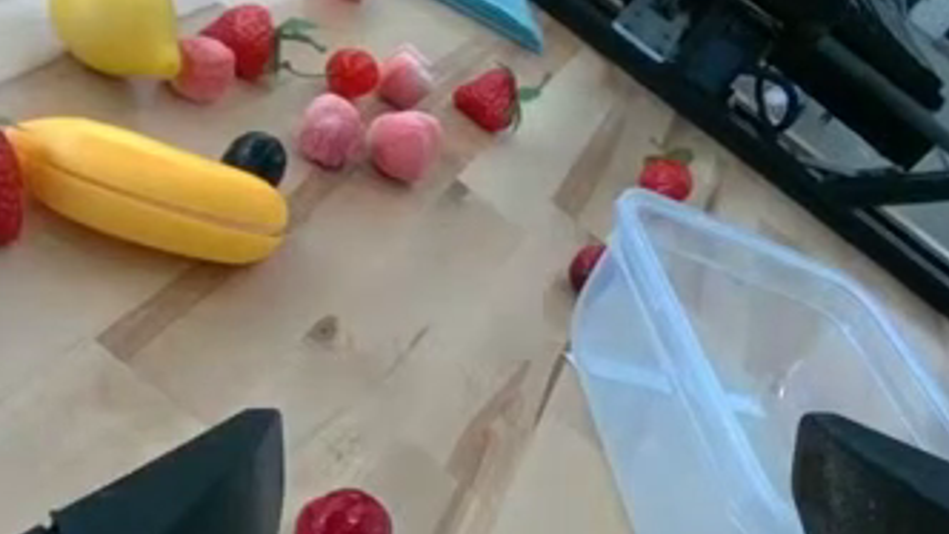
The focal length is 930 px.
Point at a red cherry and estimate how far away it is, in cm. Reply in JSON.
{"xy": [347, 526], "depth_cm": 28.5}
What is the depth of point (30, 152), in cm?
32.0
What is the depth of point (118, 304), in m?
0.33
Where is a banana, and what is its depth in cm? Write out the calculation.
Position in the image: (118, 181)
Edge pixels: (15, 148), (281, 236)
Span in the image = √((281 - 15)² + (236 - 148)²) = 280 px
Real span ≈ 10.0 cm
Depth = focal length × real span / span in the image = 930 × 10.0 / 280 = 33.2 cm
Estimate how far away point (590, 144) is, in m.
0.68
